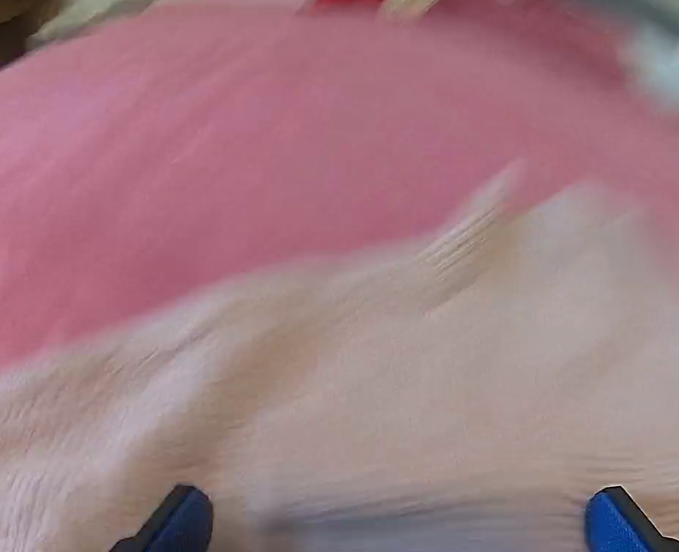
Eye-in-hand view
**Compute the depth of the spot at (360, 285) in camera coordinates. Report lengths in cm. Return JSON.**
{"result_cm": 16.2}

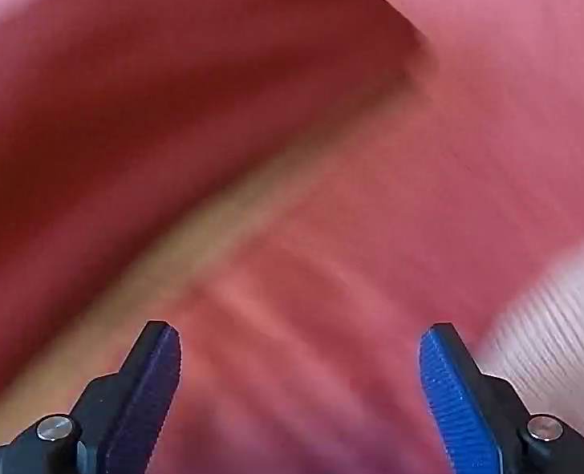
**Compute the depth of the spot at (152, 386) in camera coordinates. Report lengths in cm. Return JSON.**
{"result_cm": 8.9}

